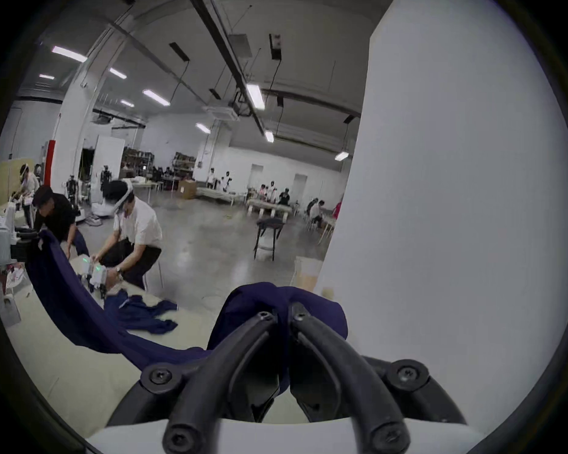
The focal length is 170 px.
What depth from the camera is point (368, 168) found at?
86.5cm

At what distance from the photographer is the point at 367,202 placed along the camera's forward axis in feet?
2.68

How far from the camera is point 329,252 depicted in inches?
47.54

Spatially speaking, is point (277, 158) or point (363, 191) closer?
point (363, 191)

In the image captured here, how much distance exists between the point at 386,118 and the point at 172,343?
5.222ft

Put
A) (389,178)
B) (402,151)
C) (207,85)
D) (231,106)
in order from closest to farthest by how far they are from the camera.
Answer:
(402,151)
(389,178)
(231,106)
(207,85)

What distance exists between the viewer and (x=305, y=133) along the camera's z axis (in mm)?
7206

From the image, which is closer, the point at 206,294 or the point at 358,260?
the point at 358,260

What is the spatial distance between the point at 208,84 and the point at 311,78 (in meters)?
4.11

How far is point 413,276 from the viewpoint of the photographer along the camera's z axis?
0.40 metres

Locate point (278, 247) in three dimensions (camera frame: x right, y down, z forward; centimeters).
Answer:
(-13.1, 46.6, 399.4)

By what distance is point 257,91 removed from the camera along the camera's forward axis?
3143 mm

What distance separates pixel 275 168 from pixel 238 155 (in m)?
1.74

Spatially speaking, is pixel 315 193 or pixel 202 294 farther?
pixel 315 193

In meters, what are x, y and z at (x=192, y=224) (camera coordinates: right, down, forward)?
(-2.267, -0.064, 3.918)

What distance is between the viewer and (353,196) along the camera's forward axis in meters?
1.01

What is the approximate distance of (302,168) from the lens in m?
7.31

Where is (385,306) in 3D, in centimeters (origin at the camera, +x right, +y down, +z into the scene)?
(33.9, 26.7, 47.6)

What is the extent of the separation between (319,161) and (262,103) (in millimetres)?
4225

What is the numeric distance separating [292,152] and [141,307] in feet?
24.90

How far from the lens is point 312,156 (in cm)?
727.4

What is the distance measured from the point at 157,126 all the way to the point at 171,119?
905mm

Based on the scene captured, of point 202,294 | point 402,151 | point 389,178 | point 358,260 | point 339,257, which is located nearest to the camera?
point 402,151
